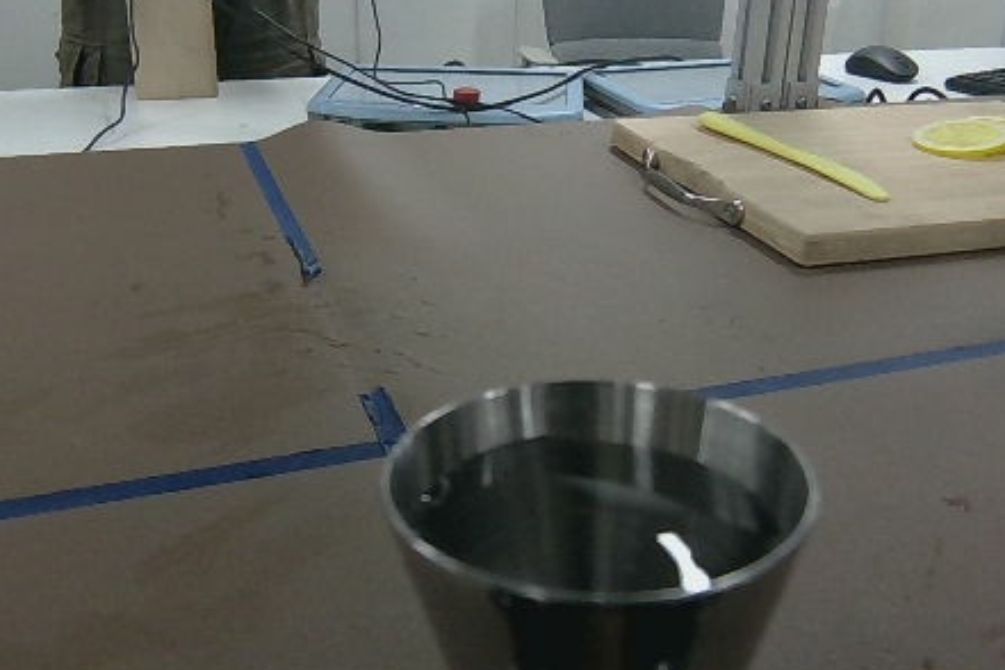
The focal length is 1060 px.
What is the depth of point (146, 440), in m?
0.358
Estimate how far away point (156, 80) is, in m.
1.245
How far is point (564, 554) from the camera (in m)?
0.185
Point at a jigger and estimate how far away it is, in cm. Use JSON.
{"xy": [602, 536], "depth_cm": 18.6}
